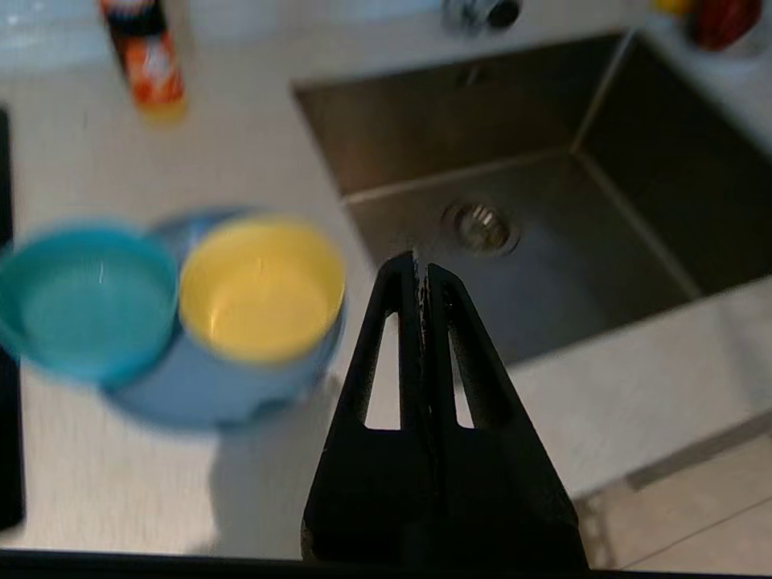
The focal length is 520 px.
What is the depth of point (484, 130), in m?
0.762
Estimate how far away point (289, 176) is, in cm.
51.6
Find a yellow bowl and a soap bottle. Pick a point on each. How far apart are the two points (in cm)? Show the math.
Yellow bowl: at (264, 270), depth ≈ 42.4 cm
Soap bottle: at (142, 43), depth ≈ 45.6 cm
Offset in the image plane ≈ 23.2 cm
Depth offset = 45.6 − 42.4 = 3.2 cm
Distance = √(offset in the image plane² + depth offset²) = √(23.2² + 3.2²) = 23.4 cm
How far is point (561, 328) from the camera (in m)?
0.690
